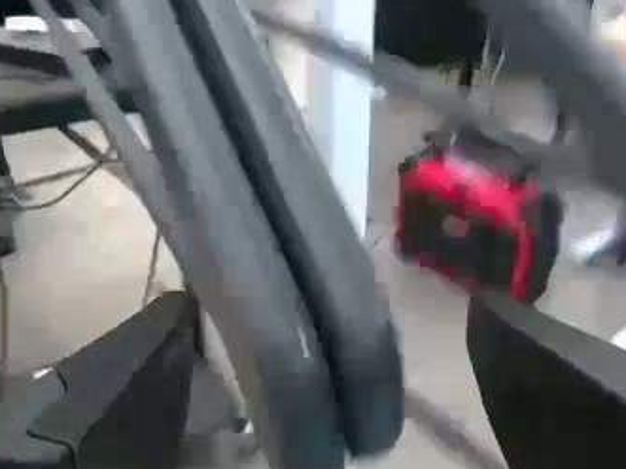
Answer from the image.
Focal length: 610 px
Prompt: Estimate the distance between the camera and the point at (38, 347). Use metres.
Response: ~1.74 m

Prompt: For this image, determine the depth of the point at (352, 186). Use metres.
Response: ~0.35 m

Prompt: Give me the range from the camera to the point at (243, 443). Use metres.
Response: ~1.45 m

Prompt: What depth would a depth sensor at the camera report for the point at (205, 435), in metres?
Response: ~1.45 m

Prompt: Estimate the distance that separates the point at (59, 154) and the point at (352, 186). Use metres.
Response: ~2.86 m

Prompt: How much is the distance from the point at (583, 224) to the point at (205, 435), in metres?
Response: ~1.54 m

Prompt: Give the depth of the point at (583, 224) relative to the camera. Use metres.
Response: ~2.24 m

